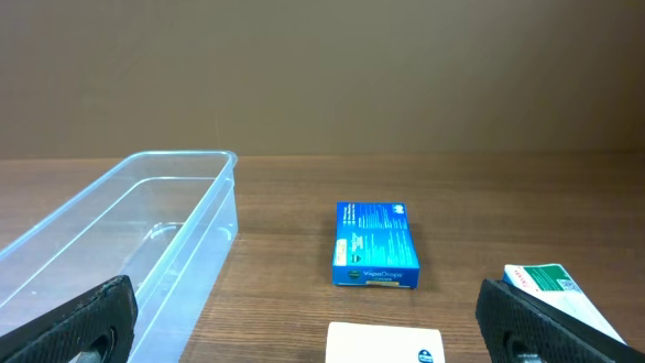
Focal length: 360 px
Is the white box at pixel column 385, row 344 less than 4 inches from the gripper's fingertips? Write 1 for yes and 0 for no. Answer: 0
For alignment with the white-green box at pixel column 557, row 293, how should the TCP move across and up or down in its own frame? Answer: right 8.0 inches / down 6.1 inches
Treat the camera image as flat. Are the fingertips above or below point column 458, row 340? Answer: above
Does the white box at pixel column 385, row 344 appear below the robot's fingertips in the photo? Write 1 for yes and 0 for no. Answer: 1
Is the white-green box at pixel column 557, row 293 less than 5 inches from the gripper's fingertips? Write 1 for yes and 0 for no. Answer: 0
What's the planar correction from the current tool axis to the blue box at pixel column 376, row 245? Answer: right 2.4 inches / down 6.1 inches
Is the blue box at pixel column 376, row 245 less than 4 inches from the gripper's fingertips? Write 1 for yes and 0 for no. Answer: 0
